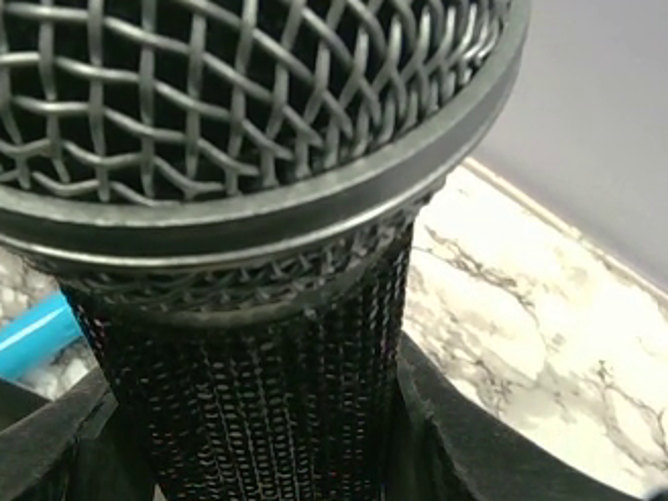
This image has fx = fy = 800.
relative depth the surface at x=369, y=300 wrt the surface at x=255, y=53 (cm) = 3
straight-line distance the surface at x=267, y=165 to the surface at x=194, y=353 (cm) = 3
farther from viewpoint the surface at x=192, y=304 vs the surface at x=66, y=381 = surface at x=66, y=381
